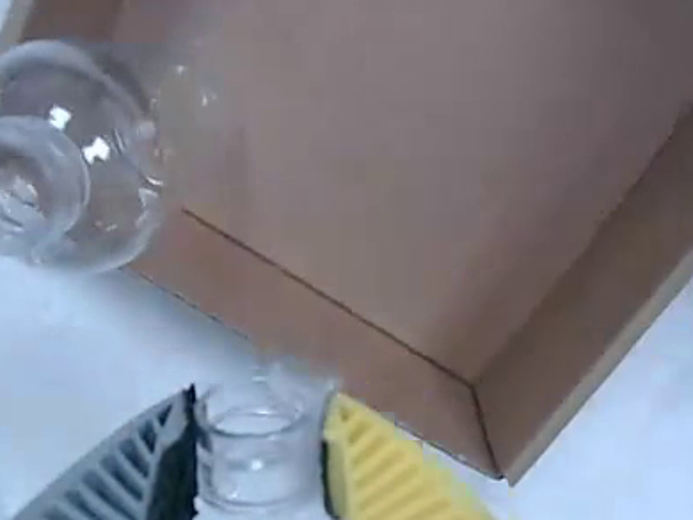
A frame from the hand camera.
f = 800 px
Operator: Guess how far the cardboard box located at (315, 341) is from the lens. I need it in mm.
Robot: In this image, the depth of the cardboard box located at (315, 341) is roughly 205 mm.
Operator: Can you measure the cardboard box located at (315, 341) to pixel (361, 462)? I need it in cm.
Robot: The actual distance between the cardboard box located at (315, 341) and pixel (361, 462) is close to 9.0 cm.
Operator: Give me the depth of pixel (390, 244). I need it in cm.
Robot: The depth of pixel (390, 244) is 22.5 cm.
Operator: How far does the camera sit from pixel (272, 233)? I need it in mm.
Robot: In camera coordinates, pixel (272, 233) has a depth of 224 mm.
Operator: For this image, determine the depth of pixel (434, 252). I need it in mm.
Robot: The depth of pixel (434, 252) is 226 mm.
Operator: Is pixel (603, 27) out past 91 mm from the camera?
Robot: yes
